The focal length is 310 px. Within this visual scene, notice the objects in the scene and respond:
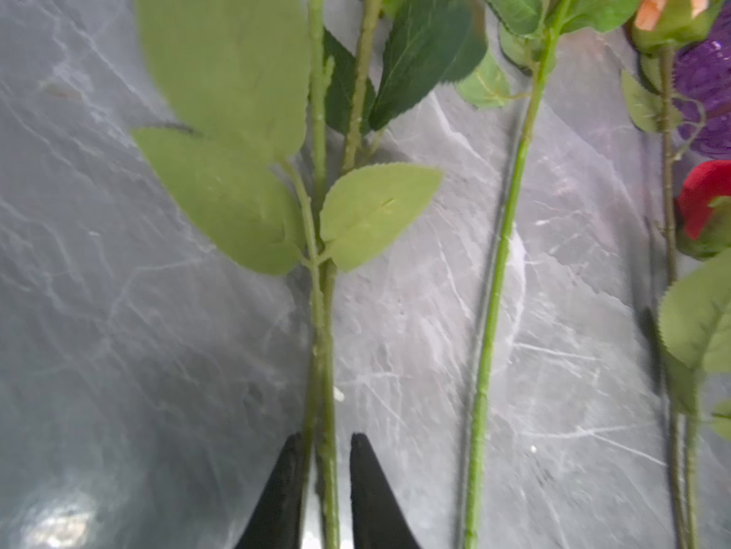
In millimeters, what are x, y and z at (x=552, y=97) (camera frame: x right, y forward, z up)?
(108, 195, 97)

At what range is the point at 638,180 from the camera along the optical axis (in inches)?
9.10

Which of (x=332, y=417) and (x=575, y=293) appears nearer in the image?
(x=332, y=417)

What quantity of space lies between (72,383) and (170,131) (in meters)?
0.074

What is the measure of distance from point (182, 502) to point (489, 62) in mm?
220

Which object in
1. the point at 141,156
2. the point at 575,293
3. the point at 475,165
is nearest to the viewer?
the point at 141,156

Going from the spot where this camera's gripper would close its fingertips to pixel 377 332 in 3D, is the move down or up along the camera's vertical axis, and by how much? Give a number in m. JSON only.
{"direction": "up", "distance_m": 0.030}

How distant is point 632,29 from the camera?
24.0 centimetres

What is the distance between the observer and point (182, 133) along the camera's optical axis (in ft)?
0.297

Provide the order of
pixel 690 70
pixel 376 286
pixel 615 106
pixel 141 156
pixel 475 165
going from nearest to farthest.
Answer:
pixel 141 156
pixel 376 286
pixel 475 165
pixel 615 106
pixel 690 70

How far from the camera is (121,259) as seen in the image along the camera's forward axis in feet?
0.274

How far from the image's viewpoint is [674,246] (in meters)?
0.233

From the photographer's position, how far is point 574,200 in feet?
0.638

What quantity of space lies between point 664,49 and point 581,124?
0.299ft

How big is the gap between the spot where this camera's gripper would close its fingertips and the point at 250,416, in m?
0.028

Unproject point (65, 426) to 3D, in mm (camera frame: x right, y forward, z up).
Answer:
(-82, 74, -39)

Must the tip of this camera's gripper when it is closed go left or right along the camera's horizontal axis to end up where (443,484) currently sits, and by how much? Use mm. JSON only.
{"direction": "right", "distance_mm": 44}

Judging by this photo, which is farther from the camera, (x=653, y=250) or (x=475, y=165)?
(x=653, y=250)

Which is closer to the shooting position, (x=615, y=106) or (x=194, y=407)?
(x=194, y=407)

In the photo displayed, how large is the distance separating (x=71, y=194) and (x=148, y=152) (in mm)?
24

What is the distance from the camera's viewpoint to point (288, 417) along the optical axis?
0.102m

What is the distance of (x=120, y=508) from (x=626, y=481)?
9.68 inches

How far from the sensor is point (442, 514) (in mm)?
129

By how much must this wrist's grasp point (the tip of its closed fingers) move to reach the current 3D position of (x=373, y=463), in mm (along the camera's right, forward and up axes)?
(14, -14, 7)

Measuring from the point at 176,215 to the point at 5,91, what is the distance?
0.053 meters

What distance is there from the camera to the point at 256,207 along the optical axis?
0.308ft

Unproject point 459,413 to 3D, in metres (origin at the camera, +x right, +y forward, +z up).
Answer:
(0.040, 0.138, -0.057)
